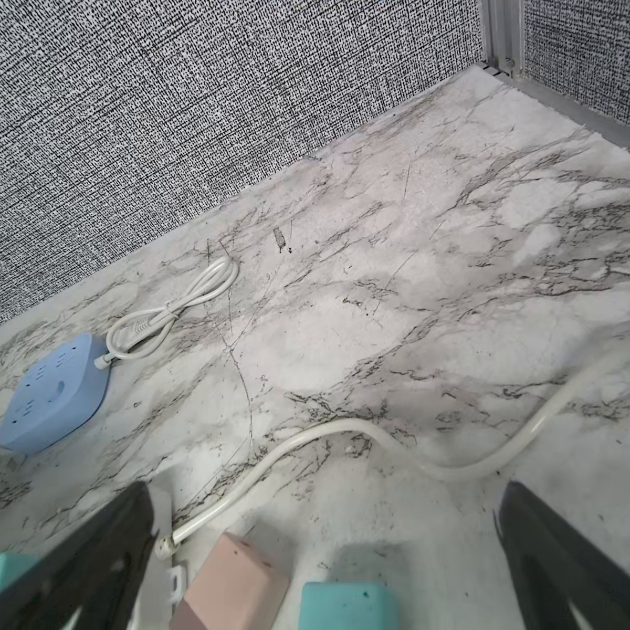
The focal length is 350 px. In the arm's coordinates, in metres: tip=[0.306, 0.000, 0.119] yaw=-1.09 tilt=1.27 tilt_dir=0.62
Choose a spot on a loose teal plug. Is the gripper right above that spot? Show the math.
Loose teal plug: pixel (349, 605)
Spot straight below the gripper: (426, 580)
Offset right in the picture ≈ -0.029 m
Offset up in the picture ≈ -0.011 m
Picture right, in the arm's axes = (cos(yaw), sin(yaw)) = (cos(-1.09), sin(-1.09)) = (0.462, -0.887)
Picture up, in the arm's axes = (-sin(yaw), cos(yaw)) = (0.887, 0.462)
Move = offset right × picture right + offset up × picture up = -0.029 × (0.462, -0.887) + (-0.011) × (0.887, 0.462) = (-0.023, 0.021) m
Goal = tip + move = (0.306, 0.000) + (-0.023, 0.021) = (0.283, 0.021) m
Distance to move = √((-0.023)² + 0.021²) = 0.031 m
Lined up (within 0.02 m)? 0.031 ≥ 0.02, so no
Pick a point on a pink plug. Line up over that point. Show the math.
Pink plug: pixel (232, 584)
Spot straight below the gripper: (426, 580)
Offset right in the picture ≈ -0.092 m
Offset up in the picture ≈ -0.001 m
Picture right, in the arm's axes = (cos(yaw), sin(yaw)) = (cos(-1.09), sin(-1.09)) = (0.462, -0.887)
Picture up, in the arm's axes = (-sin(yaw), cos(yaw)) = (0.887, 0.462)
Move = offset right × picture right + offset up × picture up = -0.092 × (0.462, -0.887) + (-0.001) × (0.887, 0.462) = (-0.043, 0.081) m
Goal = tip + move = (0.306, 0.000) + (-0.043, 0.081) = (0.263, 0.081) m
Distance to move = √((-0.043)² + 0.081²) = 0.092 m
Lined up to begin with (within 0.02 m)? 0.092 ≥ 0.02, so no
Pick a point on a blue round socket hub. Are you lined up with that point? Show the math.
Blue round socket hub: pixel (57, 395)
Spot straight below the gripper: (426, 580)
Offset right in the picture ≈ -0.318 m
Offset up in the picture ≈ 0.143 m
Picture right, in the arm's axes = (cos(yaw), sin(yaw)) = (cos(-1.09), sin(-1.09)) = (0.462, -0.887)
Picture up, in the arm's axes = (-sin(yaw), cos(yaw)) = (0.887, 0.462)
Move = offset right × picture right + offset up × picture up = -0.318 × (0.462, -0.887) + 0.143 × (0.887, 0.462) = (-0.020, 0.348) m
Goal = tip + move = (0.306, 0.000) + (-0.020, 0.348) = (0.286, 0.348) m
Distance to move = √((-0.020)² + 0.348²) = 0.349 m
Lined up (within 0.02 m)? 0.349 ≥ 0.02, so no
